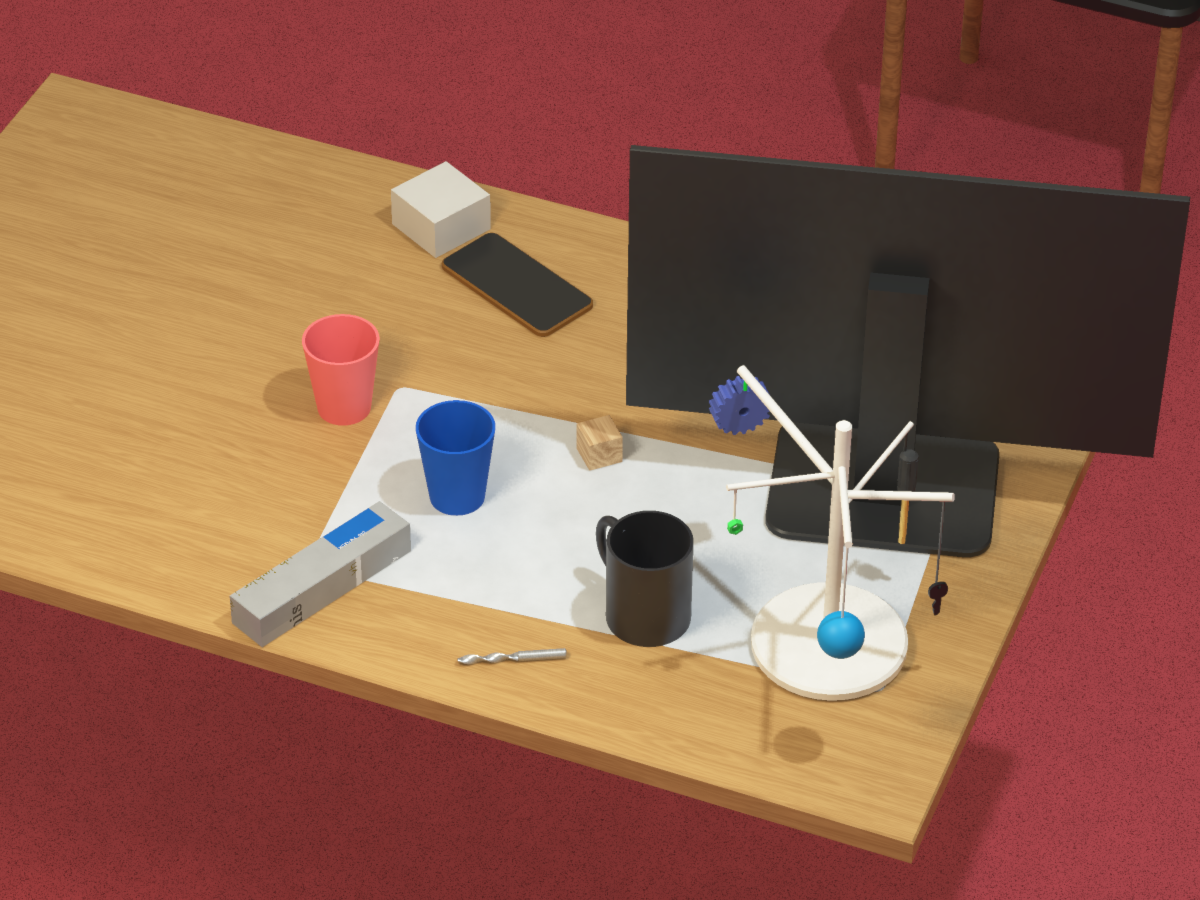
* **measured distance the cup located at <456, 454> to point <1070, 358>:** 0.59 meters
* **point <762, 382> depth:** 3.51 meters
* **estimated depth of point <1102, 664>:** 4.70 meters
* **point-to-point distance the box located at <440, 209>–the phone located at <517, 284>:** 0.12 meters
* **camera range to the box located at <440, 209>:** 3.95 meters
